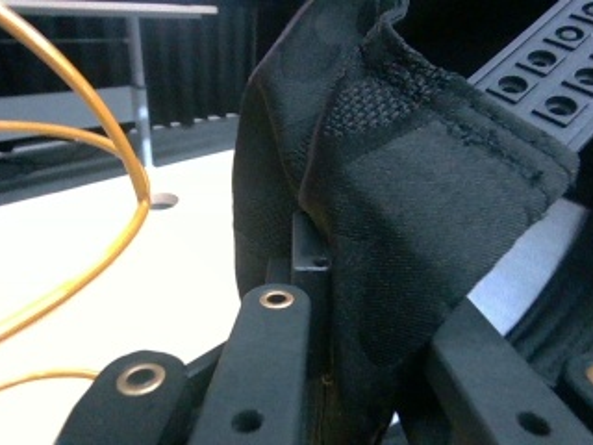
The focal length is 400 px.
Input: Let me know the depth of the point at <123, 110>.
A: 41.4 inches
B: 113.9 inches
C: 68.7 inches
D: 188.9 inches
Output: C
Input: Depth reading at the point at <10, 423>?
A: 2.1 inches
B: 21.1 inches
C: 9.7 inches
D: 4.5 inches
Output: C
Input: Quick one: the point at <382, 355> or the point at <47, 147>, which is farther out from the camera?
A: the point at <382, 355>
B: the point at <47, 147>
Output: B
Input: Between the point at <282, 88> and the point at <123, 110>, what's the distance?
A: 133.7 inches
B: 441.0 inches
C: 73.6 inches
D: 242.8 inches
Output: C
